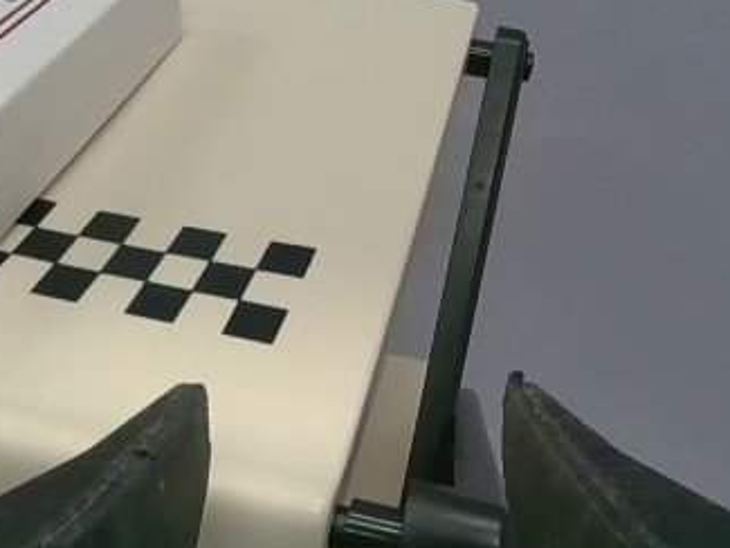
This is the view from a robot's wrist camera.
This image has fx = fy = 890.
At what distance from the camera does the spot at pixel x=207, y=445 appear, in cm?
14.5 centimetres.
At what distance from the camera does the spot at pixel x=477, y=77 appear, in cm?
33.7 centimetres.
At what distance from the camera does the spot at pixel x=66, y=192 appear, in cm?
24.3 centimetres.
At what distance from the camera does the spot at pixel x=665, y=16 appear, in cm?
40.8 centimetres.
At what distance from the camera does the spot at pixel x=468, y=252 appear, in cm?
31.6 centimetres.
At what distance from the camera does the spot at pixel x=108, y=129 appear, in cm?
26.7 centimetres.
